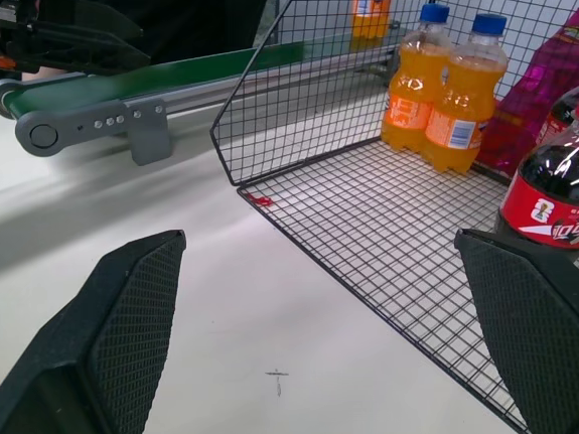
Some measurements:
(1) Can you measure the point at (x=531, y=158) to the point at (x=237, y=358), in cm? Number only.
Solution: 23.6
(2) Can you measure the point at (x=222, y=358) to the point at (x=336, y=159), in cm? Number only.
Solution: 28.4
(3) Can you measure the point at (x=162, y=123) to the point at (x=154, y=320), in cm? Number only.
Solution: 38.0
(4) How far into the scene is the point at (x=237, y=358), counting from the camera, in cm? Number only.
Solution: 24.6
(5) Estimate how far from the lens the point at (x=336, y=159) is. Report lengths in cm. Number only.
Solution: 46.3
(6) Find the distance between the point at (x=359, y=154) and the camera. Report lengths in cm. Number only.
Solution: 47.9
